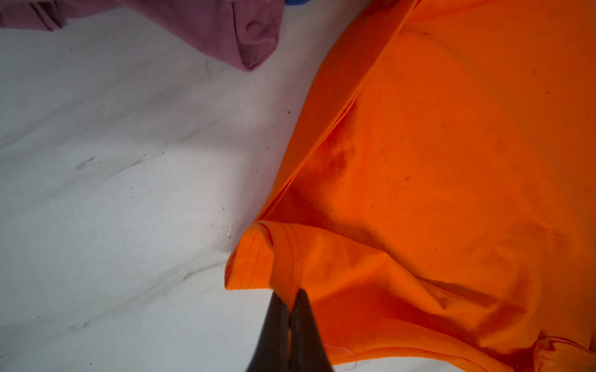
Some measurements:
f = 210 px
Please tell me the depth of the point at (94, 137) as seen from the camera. about 13.9 centimeters
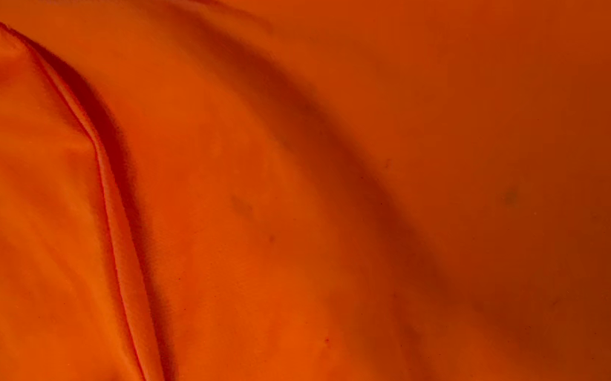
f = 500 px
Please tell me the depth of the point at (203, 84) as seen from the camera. about 18.3 centimeters
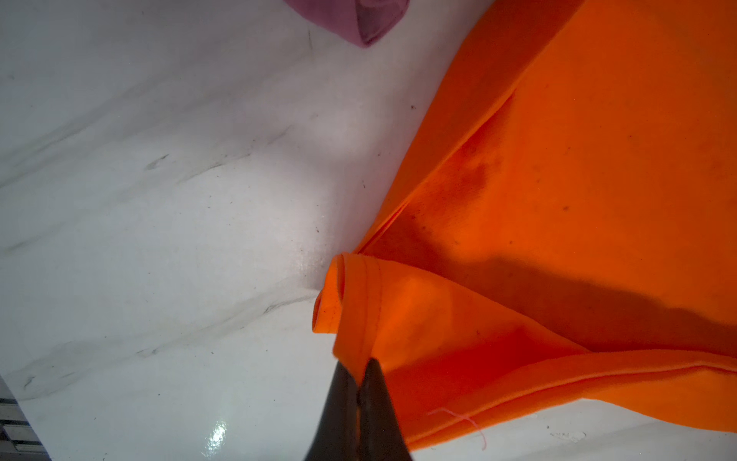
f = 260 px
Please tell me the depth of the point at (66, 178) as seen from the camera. about 14.8 centimeters
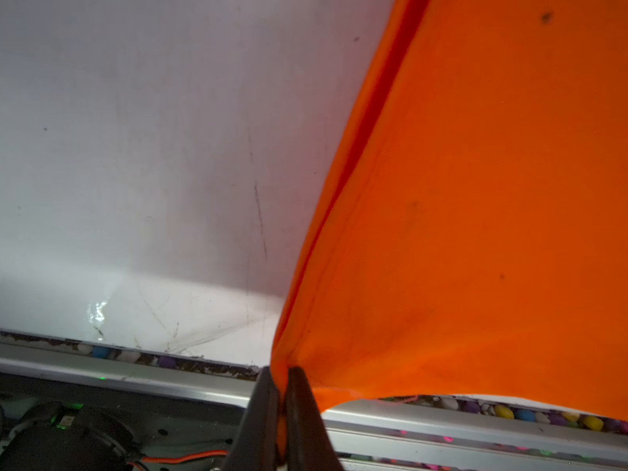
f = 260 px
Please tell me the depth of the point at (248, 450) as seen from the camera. about 5.9 centimeters
